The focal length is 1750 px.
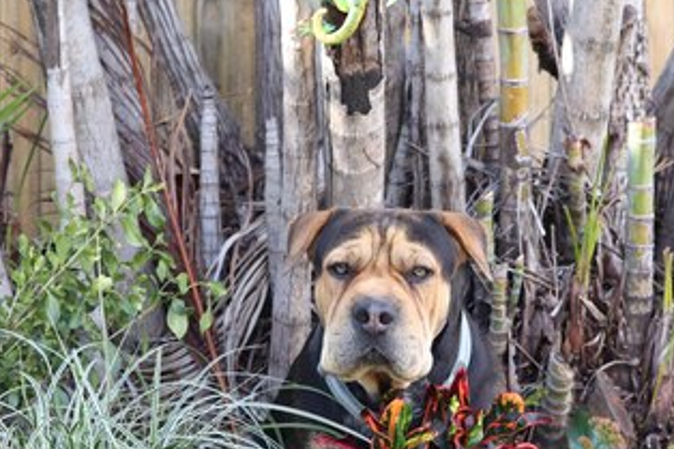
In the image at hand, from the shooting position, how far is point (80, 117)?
4.85m

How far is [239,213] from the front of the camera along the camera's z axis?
5092 millimetres

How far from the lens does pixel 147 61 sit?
210 inches

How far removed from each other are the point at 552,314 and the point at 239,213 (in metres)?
1.00

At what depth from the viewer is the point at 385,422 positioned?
3797 mm

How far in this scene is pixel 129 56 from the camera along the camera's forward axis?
4.93m

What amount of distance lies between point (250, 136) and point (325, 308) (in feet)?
5.36

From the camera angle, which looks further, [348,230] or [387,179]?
[387,179]

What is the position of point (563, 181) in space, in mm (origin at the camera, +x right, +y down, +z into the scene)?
(623, -118, 4796)

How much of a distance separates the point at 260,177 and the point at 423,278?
1.41 m

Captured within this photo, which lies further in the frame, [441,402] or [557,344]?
[557,344]

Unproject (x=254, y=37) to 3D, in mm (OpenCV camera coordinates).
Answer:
(-257, -581, 5485)

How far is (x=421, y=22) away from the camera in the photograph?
15.3 ft

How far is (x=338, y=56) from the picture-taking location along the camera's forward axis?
4.07 metres

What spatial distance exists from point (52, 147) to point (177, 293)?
1.68 ft

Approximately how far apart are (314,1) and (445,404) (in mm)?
1104

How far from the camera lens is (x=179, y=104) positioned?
17.2 ft

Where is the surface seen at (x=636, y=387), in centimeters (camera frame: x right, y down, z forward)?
(79, 43, 459)

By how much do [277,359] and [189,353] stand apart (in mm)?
256

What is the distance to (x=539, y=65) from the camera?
511cm

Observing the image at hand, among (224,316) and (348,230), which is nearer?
(348,230)
